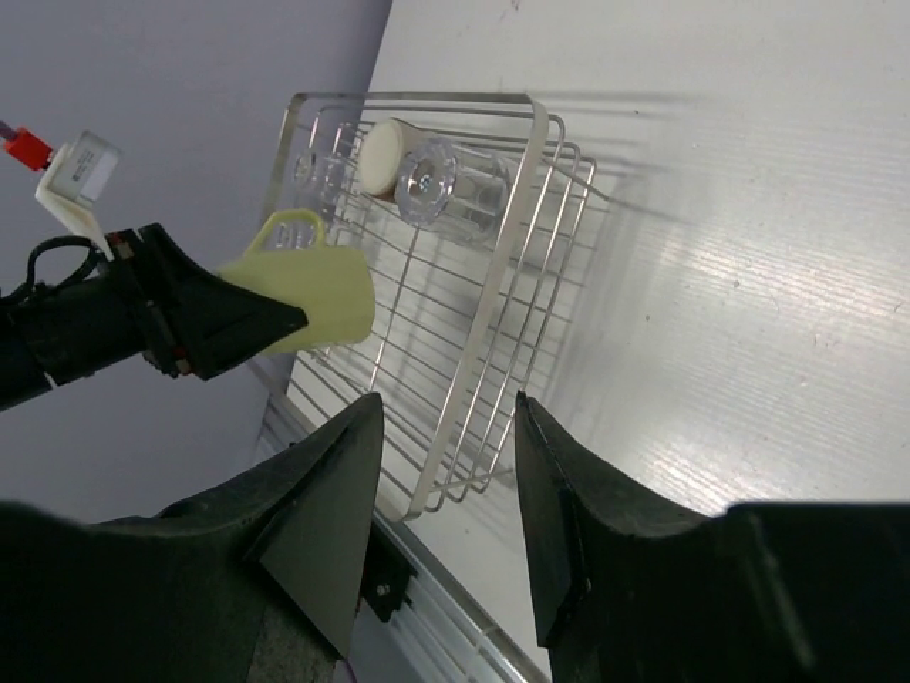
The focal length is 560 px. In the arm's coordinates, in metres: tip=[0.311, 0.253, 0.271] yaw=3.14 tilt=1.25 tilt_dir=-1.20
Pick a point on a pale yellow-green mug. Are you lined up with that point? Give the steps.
Pale yellow-green mug: at (323, 278)
Where the gripper would land if lowered straight down: (794, 432)
Error right in the image ≈ -0.261 m
Error up in the image ≈ 0.119 m
Image right, in the arm's axes = (cos(yaw), sin(yaw)) = (cos(3.14), sin(3.14)) = (-1.000, 0.002)
Image up, in the arm's axes = (-sin(yaw), cos(yaw)) = (-0.002, -1.000)
Move = error right × image right + error up × image up = -0.261 × (-1.000, 0.002) + 0.119 × (-0.002, -1.000) = (0.261, -0.120) m
Target = tip + move = (0.311, 0.253) + (0.261, -0.120) = (0.572, 0.133) m
Length of the move = √(0.261² + (-0.120)²) = 0.287 m
Lined up (within 0.02 m)? 0.287 ≥ 0.02, so no
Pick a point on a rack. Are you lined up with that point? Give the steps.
Rack: at (469, 355)
Where the gripper would land if lowered straight down: (794, 432)
Error right in the image ≈ -0.155 m
Error up in the image ≈ 0.052 m
Image right, in the arm's axes = (cos(yaw), sin(yaw)) = (cos(3.14), sin(3.14)) = (-1.000, 0.002)
Image up, in the arm's axes = (-sin(yaw), cos(yaw)) = (-0.002, -1.000)
Move = error right × image right + error up × image up = -0.155 × (-1.000, 0.002) + 0.052 × (-0.002, -1.000) = (0.155, -0.052) m
Target = tip + move = (0.311, 0.253) + (0.155, -0.052) = (0.466, 0.201) m
Length of the move = √(0.155² + (-0.052)²) = 0.163 m
Lined up (within 0.02 m)? 0.163 ≥ 0.02, so no
